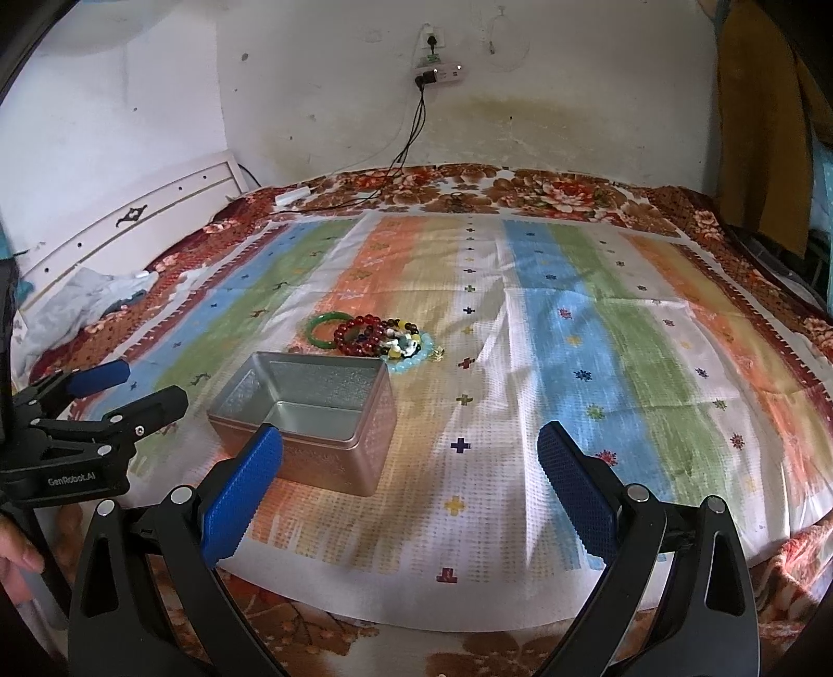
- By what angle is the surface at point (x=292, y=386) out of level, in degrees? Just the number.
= 86
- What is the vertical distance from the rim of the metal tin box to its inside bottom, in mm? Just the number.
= 67
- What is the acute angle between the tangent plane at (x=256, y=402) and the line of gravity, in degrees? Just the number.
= 3
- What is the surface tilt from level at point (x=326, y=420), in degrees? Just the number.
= 4
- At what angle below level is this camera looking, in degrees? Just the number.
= 37
